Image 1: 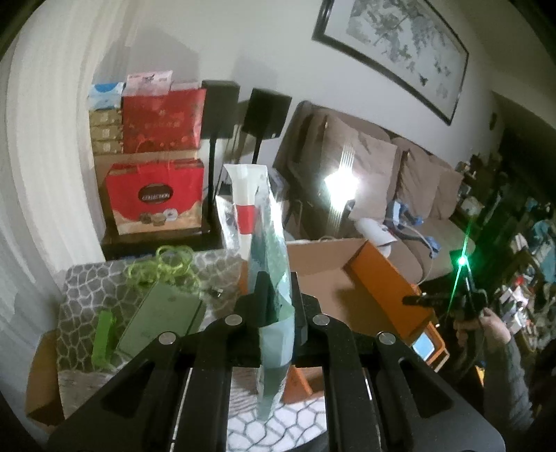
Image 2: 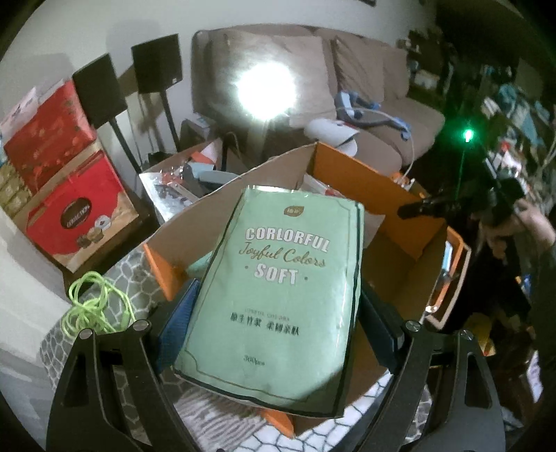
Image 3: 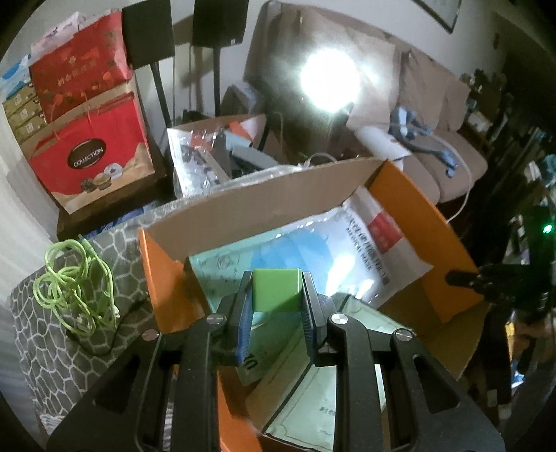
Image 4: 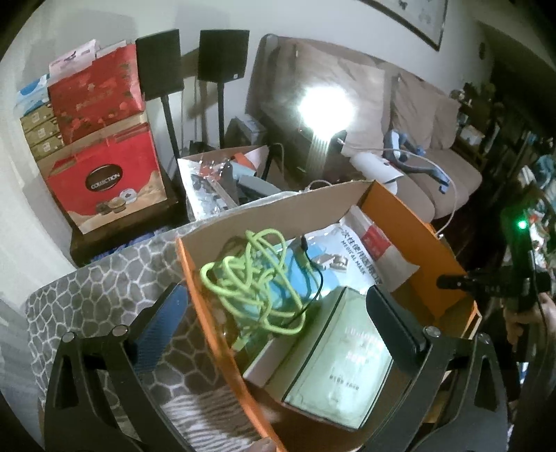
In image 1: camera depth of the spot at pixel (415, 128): 1398mm
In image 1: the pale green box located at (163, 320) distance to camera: 226mm
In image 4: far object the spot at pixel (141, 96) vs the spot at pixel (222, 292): the spot at pixel (141, 96)
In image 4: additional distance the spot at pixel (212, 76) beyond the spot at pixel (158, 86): 147mm
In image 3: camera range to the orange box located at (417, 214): 233mm
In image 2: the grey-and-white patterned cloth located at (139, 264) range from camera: 288mm
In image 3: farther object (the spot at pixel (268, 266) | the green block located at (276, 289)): the spot at pixel (268, 266)
